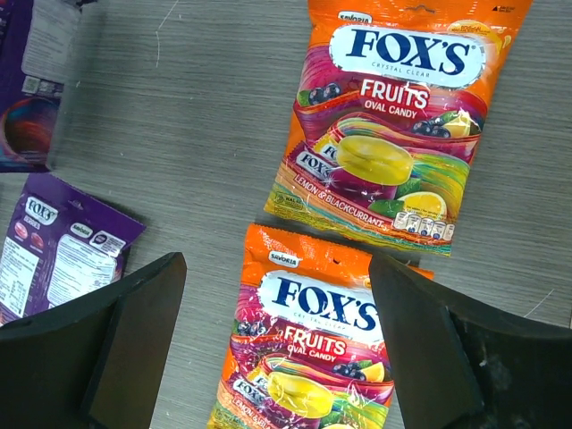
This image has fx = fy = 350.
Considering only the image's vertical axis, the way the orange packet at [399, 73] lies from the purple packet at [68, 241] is up.
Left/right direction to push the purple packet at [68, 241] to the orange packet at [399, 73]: right.
